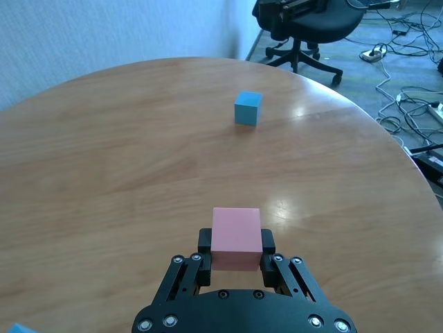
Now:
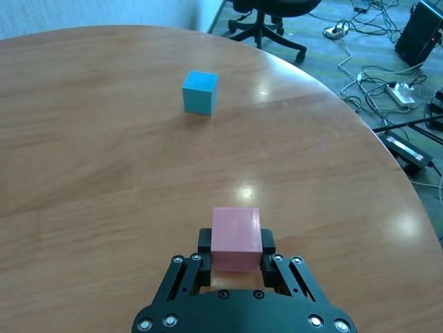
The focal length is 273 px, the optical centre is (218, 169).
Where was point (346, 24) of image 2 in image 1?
[384, 47]
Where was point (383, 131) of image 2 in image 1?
[424, 151]
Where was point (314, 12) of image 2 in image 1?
[351, 37]
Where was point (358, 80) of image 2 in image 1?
[397, 101]
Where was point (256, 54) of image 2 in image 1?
[292, 77]
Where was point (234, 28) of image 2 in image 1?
[271, 55]
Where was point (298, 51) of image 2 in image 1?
[334, 74]
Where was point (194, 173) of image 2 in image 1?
[244, 167]
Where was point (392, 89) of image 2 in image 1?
[435, 109]
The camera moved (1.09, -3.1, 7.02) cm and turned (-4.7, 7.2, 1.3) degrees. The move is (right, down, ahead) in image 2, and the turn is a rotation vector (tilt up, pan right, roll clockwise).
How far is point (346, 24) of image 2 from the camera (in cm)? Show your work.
Same point in image 1: (384, 47)
Lens distortion: small
With the camera's turn undone = (384, 47) rotated by (4.7, -7.2, -1.3) degrees = (343, 25)
Parallax in x = 343 − 346 = -3 px, too small to triangulate
Depth by eye ≈ 217.7 cm
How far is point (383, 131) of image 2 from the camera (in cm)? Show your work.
Same point in image 1: (424, 151)
Lens distortion: small
With the camera's turn undone = (424, 151) rotated by (4.7, -7.2, -1.3) degrees = (375, 127)
Parallax in x = 375 − 383 = -8 px, too small to triangulate
Depth by eye ≈ 132.8 cm
